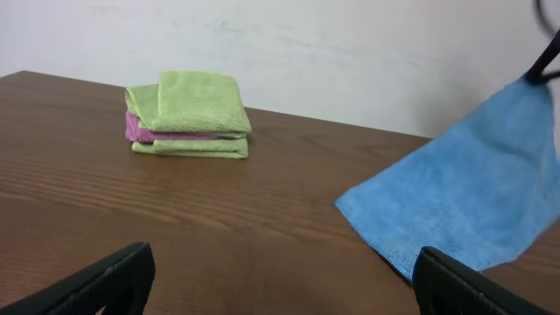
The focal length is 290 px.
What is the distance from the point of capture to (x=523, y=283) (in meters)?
0.322

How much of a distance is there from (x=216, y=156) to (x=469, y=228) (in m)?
0.361

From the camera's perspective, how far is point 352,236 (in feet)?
1.125

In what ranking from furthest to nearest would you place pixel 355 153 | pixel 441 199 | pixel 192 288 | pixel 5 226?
pixel 355 153
pixel 441 199
pixel 5 226
pixel 192 288

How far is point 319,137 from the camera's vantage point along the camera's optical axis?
0.552m

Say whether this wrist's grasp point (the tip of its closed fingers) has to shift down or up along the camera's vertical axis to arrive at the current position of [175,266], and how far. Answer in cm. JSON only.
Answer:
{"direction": "down", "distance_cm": 7.1}

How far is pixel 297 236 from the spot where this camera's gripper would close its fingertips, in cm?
24.1

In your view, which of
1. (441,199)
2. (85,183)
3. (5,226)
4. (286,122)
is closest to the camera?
(5,226)

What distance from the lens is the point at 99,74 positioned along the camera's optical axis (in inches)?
24.50

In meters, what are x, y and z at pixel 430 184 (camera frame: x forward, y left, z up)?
(0.386, -0.203, -0.036)

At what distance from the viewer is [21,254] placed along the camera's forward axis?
259 mm

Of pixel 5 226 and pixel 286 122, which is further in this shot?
pixel 286 122

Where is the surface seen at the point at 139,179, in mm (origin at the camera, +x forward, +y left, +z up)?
(369, 186, -28)

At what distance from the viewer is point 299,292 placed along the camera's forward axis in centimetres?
27.0

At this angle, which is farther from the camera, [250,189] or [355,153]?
[355,153]

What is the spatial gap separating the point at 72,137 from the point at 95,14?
0.303 meters

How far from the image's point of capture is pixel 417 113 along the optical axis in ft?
2.093

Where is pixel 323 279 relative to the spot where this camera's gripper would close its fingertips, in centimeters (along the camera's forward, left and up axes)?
(19.0, -4.3, -8.9)

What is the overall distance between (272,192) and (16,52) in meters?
0.656

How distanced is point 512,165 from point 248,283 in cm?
34.3

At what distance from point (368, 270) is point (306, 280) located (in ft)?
0.235

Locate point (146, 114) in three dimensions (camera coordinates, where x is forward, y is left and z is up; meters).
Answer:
(0.413, 0.197, 0.064)

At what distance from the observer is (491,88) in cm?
60.8

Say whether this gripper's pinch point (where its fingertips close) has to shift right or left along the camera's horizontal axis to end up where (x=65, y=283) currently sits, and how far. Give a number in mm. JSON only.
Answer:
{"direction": "left", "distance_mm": 48}

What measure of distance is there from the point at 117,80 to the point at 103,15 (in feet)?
0.431

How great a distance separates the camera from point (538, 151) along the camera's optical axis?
1.099 ft

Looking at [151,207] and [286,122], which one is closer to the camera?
[151,207]
